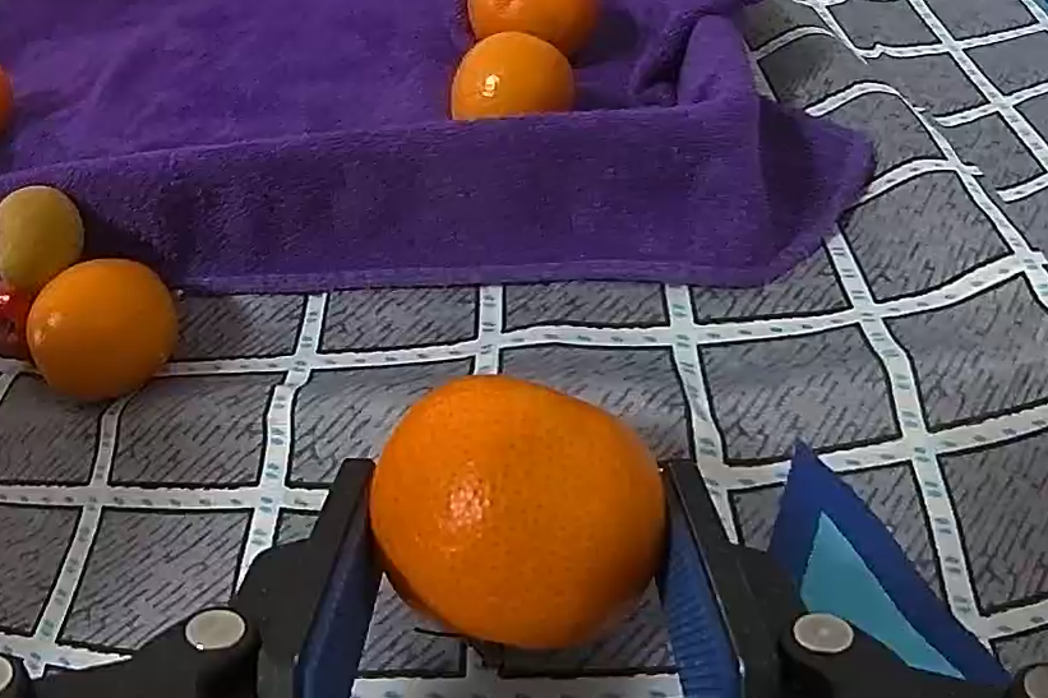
Prompt: If I'm looking through this camera, how far away is the orange? Round it.
Response: about 9 centimetres

Prompt: If I'm looking through this camera, how far away is the towel? Round it.
Response: about 26 centimetres

Prompt: how wide the orange is? Round it.
Response: about 4 centimetres

Prompt: So how far is the towel at (x=276, y=55) from the orange at (x=518, y=514)? Round it.
Response: about 22 centimetres

